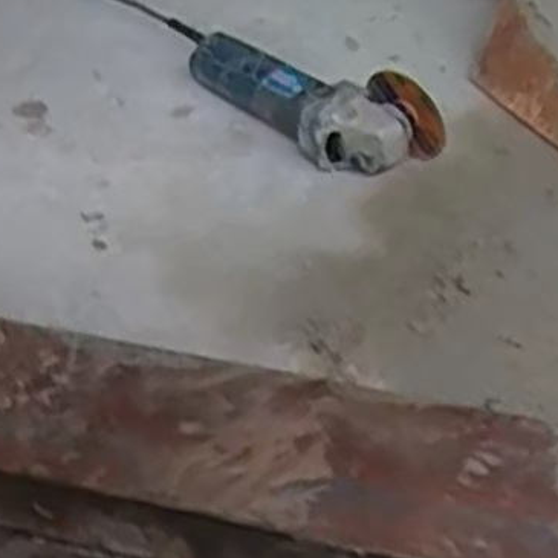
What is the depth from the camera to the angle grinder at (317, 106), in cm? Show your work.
Edges: (193, 78), (446, 136)
Physical span parallel to the image plane ≈ 26.4 cm
Span in pixels = √((446 - 193)² + (136 - 78)²) = 260 px
Focal length ≈ 1050 px
Distance = focal length · physical span / span in pixels = 1050 · 26.4 / 260 = 106.6 cm
